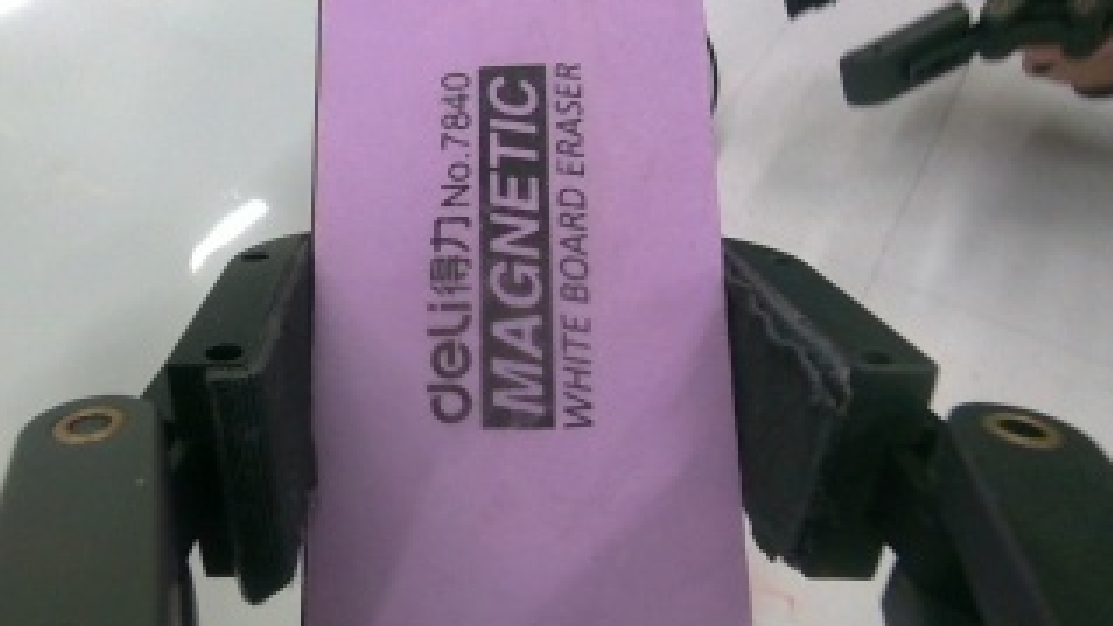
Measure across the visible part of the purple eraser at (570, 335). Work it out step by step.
Actual size ~ 5.6 cm
Opposite edges: (316, 335), (726, 335)
Size in the image = 726 - 316 = 410 px
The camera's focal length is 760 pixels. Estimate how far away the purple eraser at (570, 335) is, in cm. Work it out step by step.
Distance from the camera = focal length * actual size / size in the image = 760 * 5.6 / 410 = 10.4 cm
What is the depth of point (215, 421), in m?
0.079
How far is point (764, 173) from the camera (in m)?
0.348
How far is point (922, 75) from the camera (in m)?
0.268
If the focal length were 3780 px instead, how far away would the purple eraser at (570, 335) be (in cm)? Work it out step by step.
Distance from the camera = focal length * actual size / size in the image = 3780 * 5.6 / 410 = 51.6 cm
